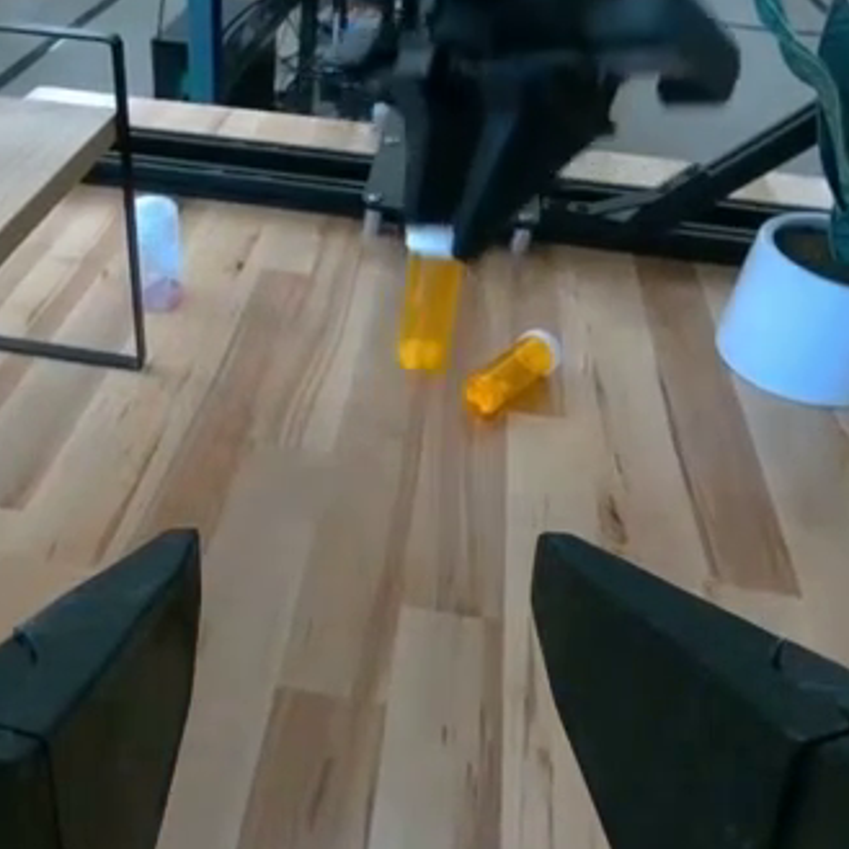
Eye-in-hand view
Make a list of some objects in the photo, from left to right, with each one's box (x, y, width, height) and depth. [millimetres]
clear plastic bottle: [134, 196, 49, 116]; 500 mm
clear plastic bottle: [464, 330, 99, 88]; 475 mm

